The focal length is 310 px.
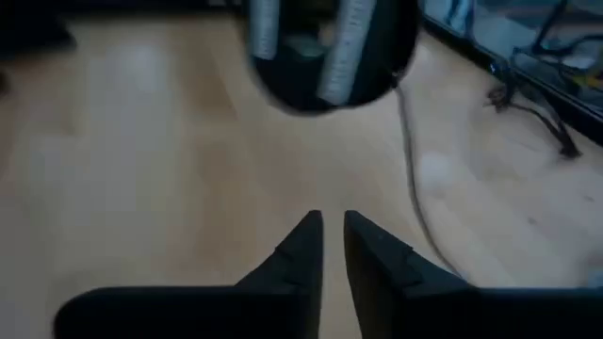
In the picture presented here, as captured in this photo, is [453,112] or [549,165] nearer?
[549,165]

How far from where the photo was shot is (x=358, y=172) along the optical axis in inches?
9.64

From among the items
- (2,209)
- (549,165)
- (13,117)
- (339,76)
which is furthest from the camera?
(549,165)

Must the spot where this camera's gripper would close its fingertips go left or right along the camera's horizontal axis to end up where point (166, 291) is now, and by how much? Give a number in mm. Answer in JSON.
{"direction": "left", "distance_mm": 26}

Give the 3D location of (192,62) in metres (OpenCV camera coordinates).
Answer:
(-0.124, -0.121, 0.342)

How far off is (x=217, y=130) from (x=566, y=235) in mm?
281

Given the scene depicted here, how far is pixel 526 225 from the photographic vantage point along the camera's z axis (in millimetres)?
224

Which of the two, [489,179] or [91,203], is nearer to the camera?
[91,203]

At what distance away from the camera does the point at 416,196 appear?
234 mm

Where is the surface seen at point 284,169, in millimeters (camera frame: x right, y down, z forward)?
(-15, 0, 239)

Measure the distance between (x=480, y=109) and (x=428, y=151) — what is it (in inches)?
4.50

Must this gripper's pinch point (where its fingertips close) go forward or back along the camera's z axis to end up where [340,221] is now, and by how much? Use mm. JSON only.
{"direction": "forward", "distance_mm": 101}

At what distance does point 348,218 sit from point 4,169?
0.820 ft

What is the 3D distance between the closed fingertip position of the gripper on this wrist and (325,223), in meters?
0.10

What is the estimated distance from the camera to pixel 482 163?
0.27m

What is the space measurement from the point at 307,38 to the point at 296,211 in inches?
4.70

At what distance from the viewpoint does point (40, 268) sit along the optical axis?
0.548 feet

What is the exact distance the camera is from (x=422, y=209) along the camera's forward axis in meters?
0.23

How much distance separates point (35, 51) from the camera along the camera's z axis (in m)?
0.33

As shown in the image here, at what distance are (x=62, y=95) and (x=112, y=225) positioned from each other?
16.8 cm

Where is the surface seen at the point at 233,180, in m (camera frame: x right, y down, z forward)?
(-0.052, 0.007, 0.226)

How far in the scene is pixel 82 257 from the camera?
0.17 metres

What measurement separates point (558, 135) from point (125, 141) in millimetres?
402

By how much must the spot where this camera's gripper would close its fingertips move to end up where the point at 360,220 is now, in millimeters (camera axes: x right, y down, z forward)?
(7, -3, -13)

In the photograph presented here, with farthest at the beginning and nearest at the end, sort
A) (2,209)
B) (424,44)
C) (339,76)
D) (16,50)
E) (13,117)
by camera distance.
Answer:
(424,44)
(16,50)
(13,117)
(2,209)
(339,76)

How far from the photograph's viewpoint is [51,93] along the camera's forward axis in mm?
277
